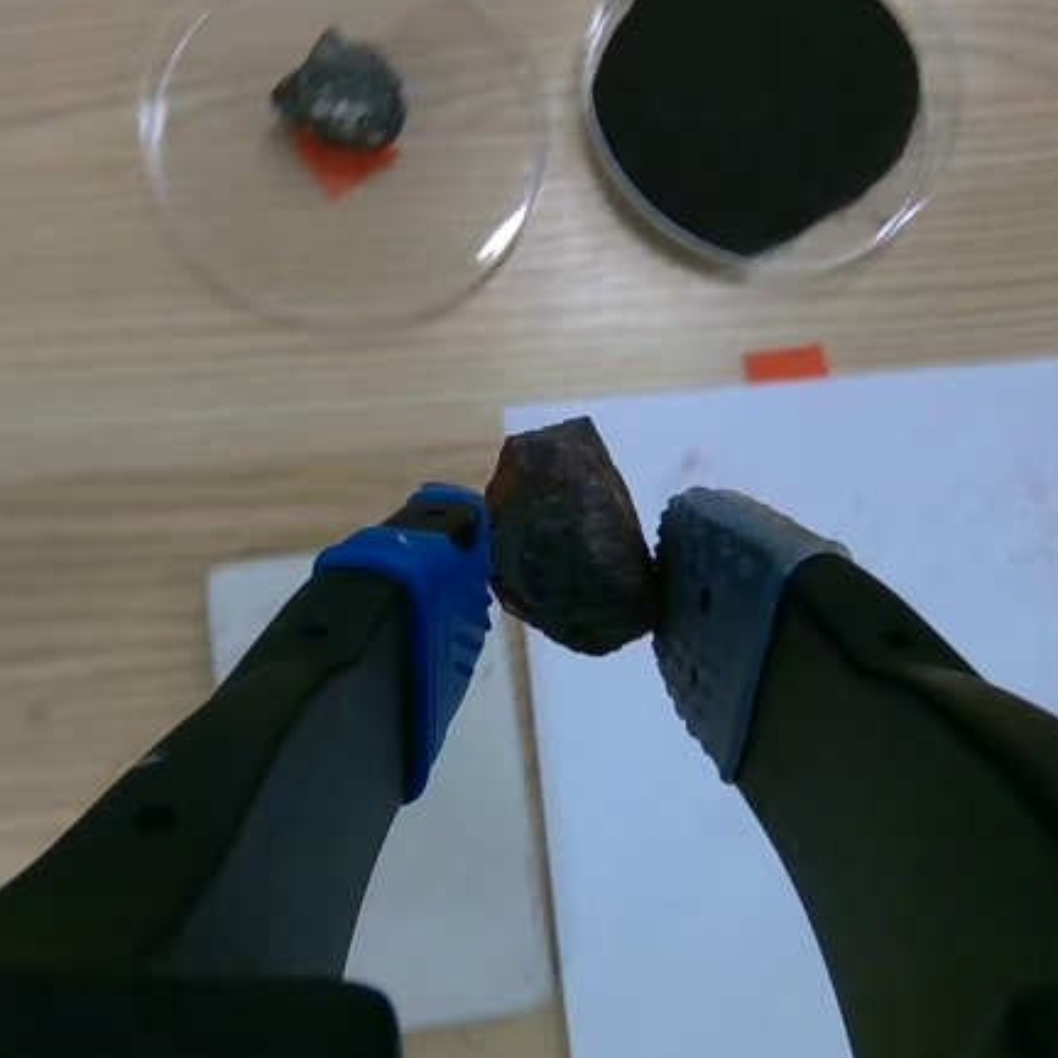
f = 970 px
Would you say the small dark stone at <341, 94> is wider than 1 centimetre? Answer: yes
